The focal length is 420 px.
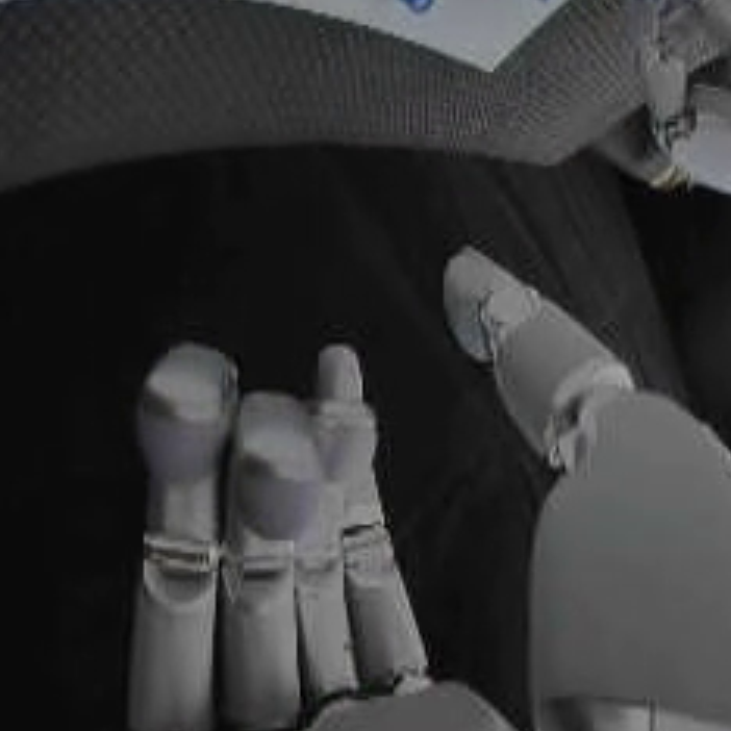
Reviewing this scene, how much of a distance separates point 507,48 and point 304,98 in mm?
188

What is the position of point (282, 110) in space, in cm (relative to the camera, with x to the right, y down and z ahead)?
(-6.4, -15.2, 29.9)

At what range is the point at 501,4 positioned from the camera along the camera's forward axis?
27.9cm

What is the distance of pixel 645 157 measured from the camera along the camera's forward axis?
48.62 inches

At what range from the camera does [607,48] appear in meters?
0.39

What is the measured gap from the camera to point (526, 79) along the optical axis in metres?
0.41

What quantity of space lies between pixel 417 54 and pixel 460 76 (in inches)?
2.88

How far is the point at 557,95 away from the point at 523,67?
122 mm

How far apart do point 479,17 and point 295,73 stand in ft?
0.47

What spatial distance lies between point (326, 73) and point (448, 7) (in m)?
0.09

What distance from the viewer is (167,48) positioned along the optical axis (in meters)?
0.20

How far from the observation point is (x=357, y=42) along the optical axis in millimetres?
268

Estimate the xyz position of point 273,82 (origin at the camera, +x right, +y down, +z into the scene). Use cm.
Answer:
(-6.5, -15.3, 26.7)

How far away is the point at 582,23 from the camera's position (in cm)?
33.2

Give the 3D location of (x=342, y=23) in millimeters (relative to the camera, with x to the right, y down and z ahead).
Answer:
(-20, -176, 246)

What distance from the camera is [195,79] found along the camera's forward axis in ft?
0.75

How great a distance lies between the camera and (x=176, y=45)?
201 mm

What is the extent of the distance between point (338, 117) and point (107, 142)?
0.18 metres
